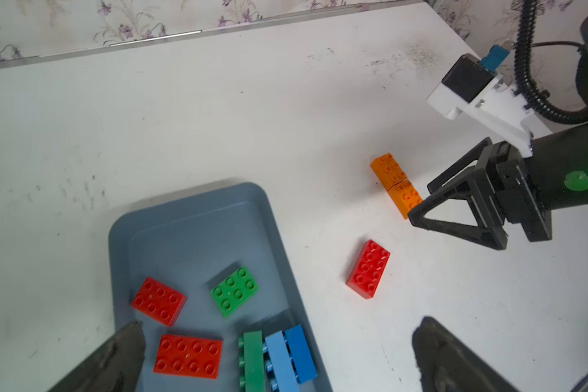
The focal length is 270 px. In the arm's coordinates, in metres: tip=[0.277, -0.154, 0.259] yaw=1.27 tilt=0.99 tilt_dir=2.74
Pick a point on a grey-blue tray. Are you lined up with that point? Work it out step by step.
Grey-blue tray: at (187, 240)
Where the gripper would land, going straight down: (250, 339)
Gap right in the image ≈ -0.084 m
Gap up in the image ≈ 0.104 m
Image right, in the arm's axes = (cos(yaw), sin(yaw)) = (cos(1.27), sin(1.27)) = (0.296, 0.955)
Image up, in the arm's axes = (-sin(yaw), cos(yaw)) = (-0.955, 0.296)
Move = gap right · image right + gap up · image up = -0.084 · (0.296, 0.955) + 0.104 · (-0.955, 0.296) = (-0.124, -0.049) m
New position = tip + move = (0.277, -0.154) + (-0.124, -0.049) = (0.153, -0.203) m
Length of the move = √((-0.124)² + (-0.049)²) = 0.133 m
Lined up (within 0.02 m)? 0.133 ≥ 0.02, so no
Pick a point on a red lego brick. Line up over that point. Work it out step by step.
Red lego brick: at (187, 356)
Where the gripper would land, going straight down: (250, 339)
Gap right in the image ≈ -0.062 m
Gap up in the image ≈ -0.014 m
Image right, in the arm's axes = (cos(yaw), sin(yaw)) = (cos(1.27), sin(1.27)) = (0.296, 0.955)
Image up, in the arm's axes = (-sin(yaw), cos(yaw)) = (-0.955, 0.296)
Move = gap right · image right + gap up · image up = -0.062 · (0.296, 0.955) + (-0.014) · (-0.955, 0.296) = (-0.005, -0.063) m
New position = tip + move = (0.277, -0.154) + (-0.005, -0.063) = (0.272, -0.217) m
Length of the move = √((-0.005)² + (-0.063)²) = 0.063 m
Lined up before moving (within 0.02 m)? 0.063 ≥ 0.02, so no
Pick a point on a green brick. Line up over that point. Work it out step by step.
Green brick: at (239, 286)
Where the gripper would land, going straight down: (250, 339)
Gap right in the image ≈ -0.015 m
Gap up in the image ≈ 0.050 m
Image right, in the arm's axes = (cos(yaw), sin(yaw)) = (cos(1.27), sin(1.27)) = (0.296, 0.955)
Image up, in the arm's axes = (-sin(yaw), cos(yaw)) = (-0.955, 0.296)
Move = gap right · image right + gap up · image up = -0.015 · (0.296, 0.955) + 0.050 · (-0.955, 0.296) = (-0.052, 0.000) m
New position = tip + move = (0.277, -0.154) + (-0.052, 0.000) = (0.225, -0.154) m
Length of the move = √((-0.052)² + 0.000²) = 0.052 m
Lined up before moving (within 0.02 m)? 0.052 ≥ 0.02, so no
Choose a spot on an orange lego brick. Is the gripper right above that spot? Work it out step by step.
Orange lego brick: at (385, 166)
Where the gripper would land, going straight down: (250, 339)
Gap right in the image ≈ 0.200 m
Gap up in the image ≈ 0.222 m
Image right, in the arm's axes = (cos(yaw), sin(yaw)) = (cos(1.27), sin(1.27)) = (0.296, 0.955)
Image up, in the arm's axes = (-sin(yaw), cos(yaw)) = (-0.955, 0.296)
Move = gap right · image right + gap up · image up = 0.200 · (0.296, 0.955) + 0.222 · (-0.955, 0.296) = (-0.153, 0.257) m
New position = tip + move = (0.277, -0.154) + (-0.153, 0.257) = (0.124, 0.103) m
Length of the move = √((-0.153)² + 0.257²) = 0.299 m
Lined up (within 0.02 m)? 0.299 ≥ 0.02, so no
